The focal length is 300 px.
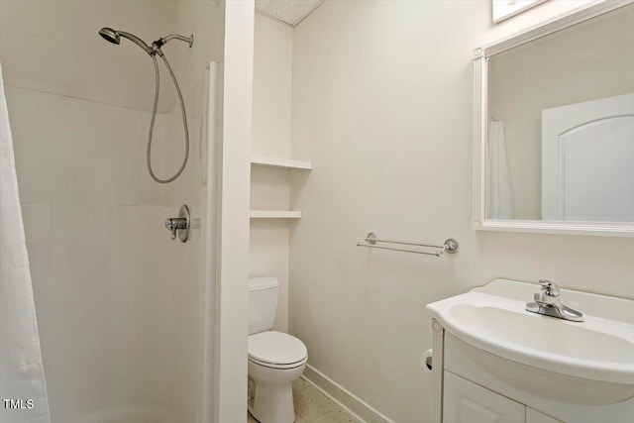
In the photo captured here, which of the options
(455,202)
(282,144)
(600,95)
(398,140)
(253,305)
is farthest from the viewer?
(282,144)

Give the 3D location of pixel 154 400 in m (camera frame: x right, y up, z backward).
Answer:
(-0.99, -1.14, -1.81)

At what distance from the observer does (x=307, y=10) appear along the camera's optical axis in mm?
2203

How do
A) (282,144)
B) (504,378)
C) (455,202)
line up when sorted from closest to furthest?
1. (504,378)
2. (455,202)
3. (282,144)

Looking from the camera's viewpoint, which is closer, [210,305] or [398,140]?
[210,305]

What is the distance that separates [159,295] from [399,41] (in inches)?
80.2

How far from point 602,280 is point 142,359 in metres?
2.29

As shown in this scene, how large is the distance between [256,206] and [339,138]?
80 centimetres

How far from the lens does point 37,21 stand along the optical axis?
1594mm

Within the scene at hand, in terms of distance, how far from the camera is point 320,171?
211 centimetres

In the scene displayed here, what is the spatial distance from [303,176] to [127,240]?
1.22m

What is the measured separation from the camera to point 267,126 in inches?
90.3

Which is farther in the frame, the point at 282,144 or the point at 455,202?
the point at 282,144

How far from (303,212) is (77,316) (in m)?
1.48

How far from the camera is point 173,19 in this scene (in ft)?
6.54

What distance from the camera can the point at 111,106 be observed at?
69.9 inches

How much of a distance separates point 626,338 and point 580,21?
40.0 inches

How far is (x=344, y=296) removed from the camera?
1.91 meters

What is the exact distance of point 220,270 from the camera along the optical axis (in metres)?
1.09

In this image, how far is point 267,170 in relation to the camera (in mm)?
2279

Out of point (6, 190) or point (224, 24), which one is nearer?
point (6, 190)

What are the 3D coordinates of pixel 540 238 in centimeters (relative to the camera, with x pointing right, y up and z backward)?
(83, -10, -112)

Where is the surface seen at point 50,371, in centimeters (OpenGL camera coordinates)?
(-141, -85, -158)
